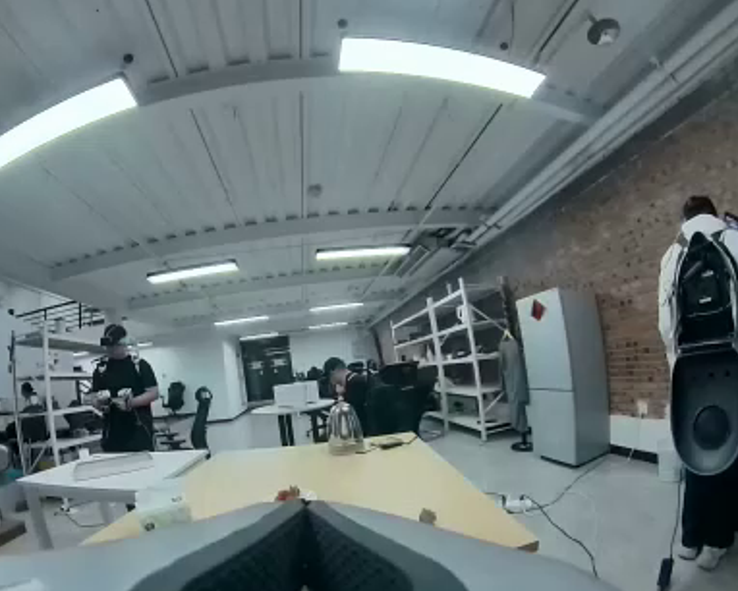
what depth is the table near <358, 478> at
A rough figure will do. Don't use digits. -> three feet
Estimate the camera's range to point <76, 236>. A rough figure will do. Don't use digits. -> seven feet
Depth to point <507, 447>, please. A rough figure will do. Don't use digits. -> ten feet
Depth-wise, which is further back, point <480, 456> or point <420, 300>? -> point <420, 300>
